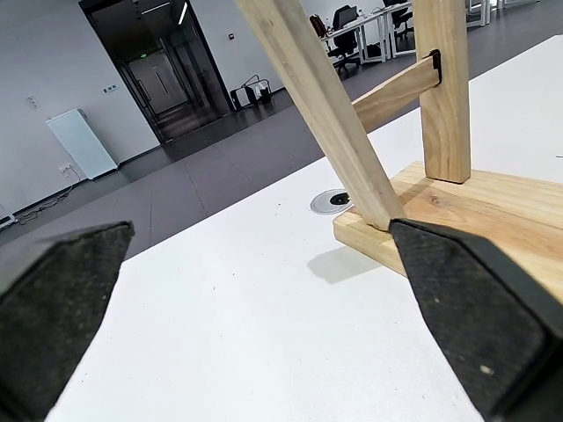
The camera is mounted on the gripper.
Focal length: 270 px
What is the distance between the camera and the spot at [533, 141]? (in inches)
around 13.8 in
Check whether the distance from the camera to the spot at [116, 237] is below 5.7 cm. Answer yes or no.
no
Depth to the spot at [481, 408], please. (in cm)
around 5.6 cm
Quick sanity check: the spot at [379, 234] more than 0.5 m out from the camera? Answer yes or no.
no
